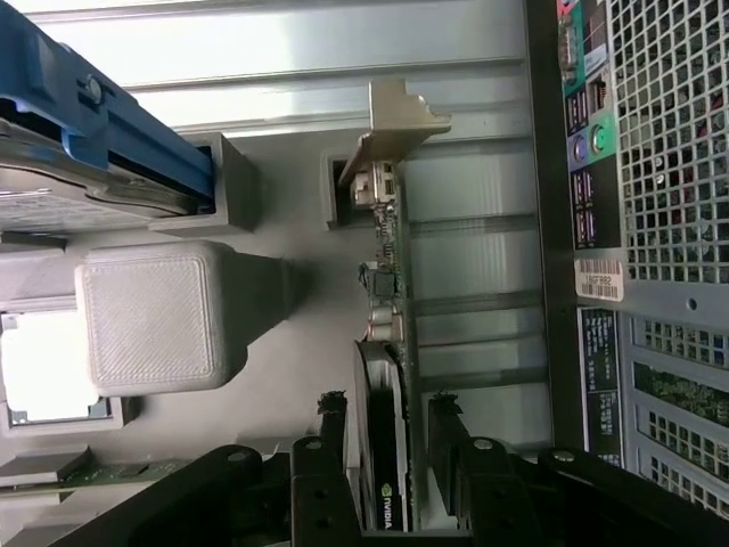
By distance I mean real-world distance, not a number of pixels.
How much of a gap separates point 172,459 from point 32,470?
0.195 feet

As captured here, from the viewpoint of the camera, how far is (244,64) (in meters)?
0.226

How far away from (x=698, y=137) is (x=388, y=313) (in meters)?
0.109

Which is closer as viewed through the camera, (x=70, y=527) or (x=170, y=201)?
(x=170, y=201)

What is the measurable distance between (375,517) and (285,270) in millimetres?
118

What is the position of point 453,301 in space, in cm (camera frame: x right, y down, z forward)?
(4.6, 1.1, 22.9)

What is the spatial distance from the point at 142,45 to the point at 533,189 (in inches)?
8.32

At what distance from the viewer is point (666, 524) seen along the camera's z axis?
74mm

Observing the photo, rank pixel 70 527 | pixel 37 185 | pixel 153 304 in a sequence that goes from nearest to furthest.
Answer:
pixel 153 304, pixel 37 185, pixel 70 527

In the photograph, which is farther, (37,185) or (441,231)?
(441,231)

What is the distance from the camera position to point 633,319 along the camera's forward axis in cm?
20.3

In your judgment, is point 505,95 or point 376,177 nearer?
point 376,177

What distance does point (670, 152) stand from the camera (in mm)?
144

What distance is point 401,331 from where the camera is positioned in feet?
0.500

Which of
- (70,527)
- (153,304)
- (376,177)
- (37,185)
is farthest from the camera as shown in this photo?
(70,527)

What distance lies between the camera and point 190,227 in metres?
0.184

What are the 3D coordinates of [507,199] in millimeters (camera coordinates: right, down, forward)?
(73, -40, 227)

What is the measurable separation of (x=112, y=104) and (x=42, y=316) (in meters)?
0.148

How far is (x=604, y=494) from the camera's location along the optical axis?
3.35 inches

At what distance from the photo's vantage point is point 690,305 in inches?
5.65

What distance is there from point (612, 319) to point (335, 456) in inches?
6.64

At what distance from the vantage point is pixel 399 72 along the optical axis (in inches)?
8.88

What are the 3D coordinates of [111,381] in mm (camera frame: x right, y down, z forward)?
(-47, 19, 82)
